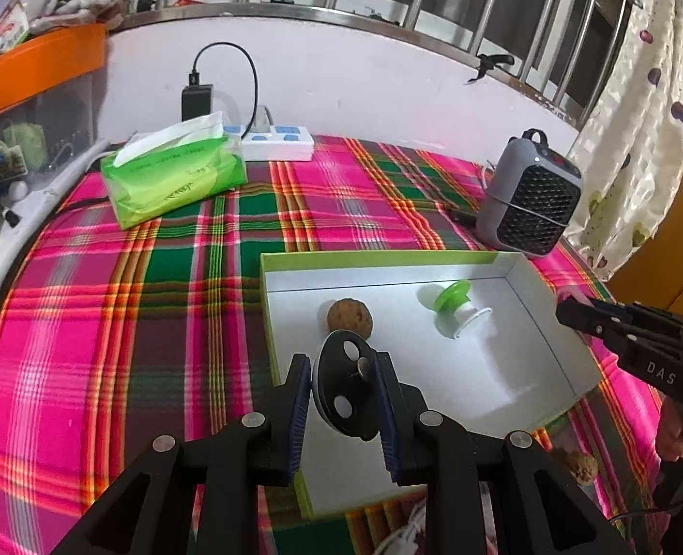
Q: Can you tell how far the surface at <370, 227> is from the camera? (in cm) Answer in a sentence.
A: From the lens, the surface at <370, 227> is about 27.6 centimetres away.
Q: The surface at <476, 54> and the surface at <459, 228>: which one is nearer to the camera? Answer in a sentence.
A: Checking the surface at <476, 54> against the surface at <459, 228>, the one with less depth is the surface at <459, 228>.
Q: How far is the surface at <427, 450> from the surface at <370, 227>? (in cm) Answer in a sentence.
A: The surface at <427, 450> and the surface at <370, 227> sit about 22.9 centimetres from each other.
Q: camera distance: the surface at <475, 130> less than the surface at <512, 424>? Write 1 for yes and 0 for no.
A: 0
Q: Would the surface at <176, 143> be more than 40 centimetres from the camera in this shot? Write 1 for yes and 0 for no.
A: 0
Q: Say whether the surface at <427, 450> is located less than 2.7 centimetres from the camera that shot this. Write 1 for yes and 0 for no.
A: 0
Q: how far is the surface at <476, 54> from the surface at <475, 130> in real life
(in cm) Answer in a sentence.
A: Taking depth into account, the surface at <475, 130> and the surface at <476, 54> are 16.5 centimetres apart.
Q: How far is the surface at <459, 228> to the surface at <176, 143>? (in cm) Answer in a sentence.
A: A string stretched from the surface at <459, 228> to the surface at <176, 143> would measure 31.4 centimetres.
